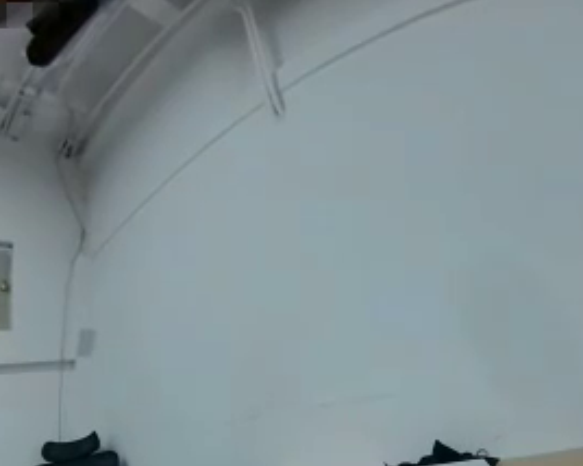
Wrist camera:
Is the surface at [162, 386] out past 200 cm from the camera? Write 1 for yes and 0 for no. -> 0
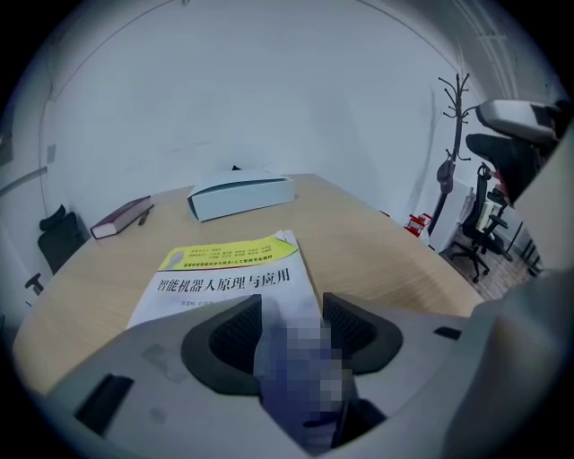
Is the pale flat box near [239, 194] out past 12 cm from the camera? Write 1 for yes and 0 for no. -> 1
